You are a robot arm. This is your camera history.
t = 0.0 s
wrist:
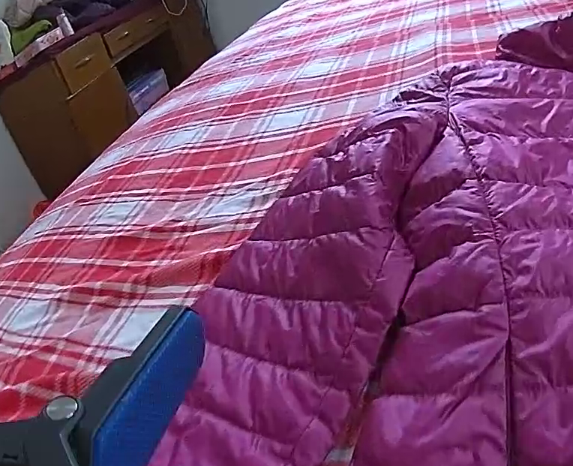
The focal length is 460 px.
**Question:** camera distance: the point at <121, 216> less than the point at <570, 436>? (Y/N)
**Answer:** N

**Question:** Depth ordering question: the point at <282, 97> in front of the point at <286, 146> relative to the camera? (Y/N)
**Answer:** N

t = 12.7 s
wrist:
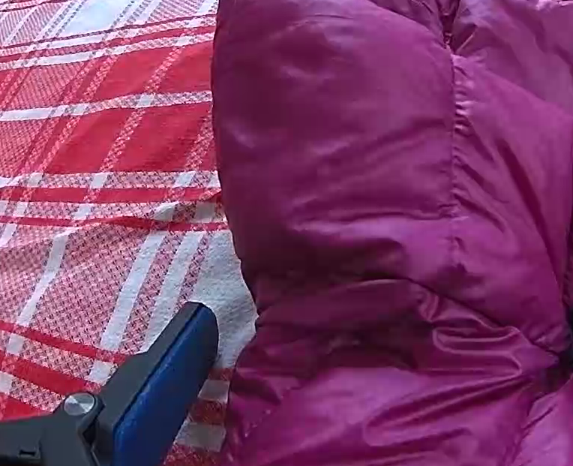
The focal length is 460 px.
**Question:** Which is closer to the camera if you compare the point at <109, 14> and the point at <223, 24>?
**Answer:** the point at <223, 24>

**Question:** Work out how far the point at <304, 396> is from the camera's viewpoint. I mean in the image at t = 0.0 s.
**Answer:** 23.6 cm

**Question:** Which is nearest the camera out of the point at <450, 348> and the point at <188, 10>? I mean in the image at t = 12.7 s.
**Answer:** the point at <450, 348>

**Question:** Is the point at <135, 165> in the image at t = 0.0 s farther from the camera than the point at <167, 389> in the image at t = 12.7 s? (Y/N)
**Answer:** Y

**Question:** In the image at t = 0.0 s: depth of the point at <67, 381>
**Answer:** 31.1 cm

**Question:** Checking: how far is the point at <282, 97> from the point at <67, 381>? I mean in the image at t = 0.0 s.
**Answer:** 46.4 cm

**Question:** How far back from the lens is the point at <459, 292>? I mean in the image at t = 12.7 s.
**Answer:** 7.7 cm

